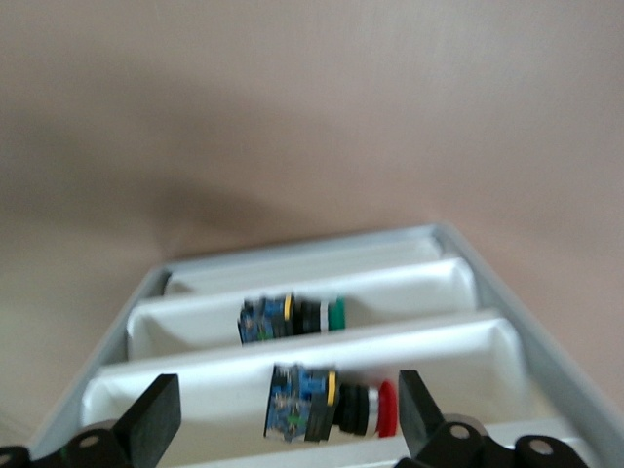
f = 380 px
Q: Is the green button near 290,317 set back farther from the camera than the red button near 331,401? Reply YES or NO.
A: YES.
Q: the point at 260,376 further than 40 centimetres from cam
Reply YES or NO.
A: NO.
